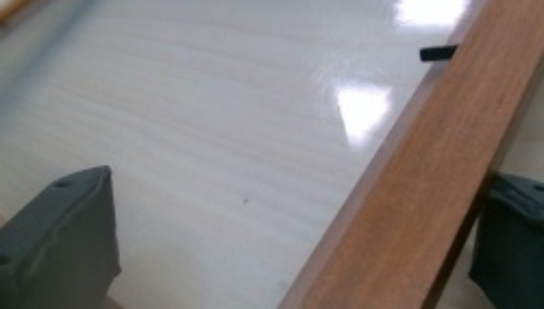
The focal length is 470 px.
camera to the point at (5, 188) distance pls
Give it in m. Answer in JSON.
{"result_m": 0.203}
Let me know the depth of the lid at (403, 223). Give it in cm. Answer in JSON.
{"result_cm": 7.9}
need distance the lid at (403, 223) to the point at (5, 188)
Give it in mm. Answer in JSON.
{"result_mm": 187}
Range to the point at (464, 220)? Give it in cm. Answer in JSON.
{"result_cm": 7.6}
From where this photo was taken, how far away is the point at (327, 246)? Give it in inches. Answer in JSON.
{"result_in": 4.4}
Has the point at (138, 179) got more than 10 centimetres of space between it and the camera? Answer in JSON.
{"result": true}
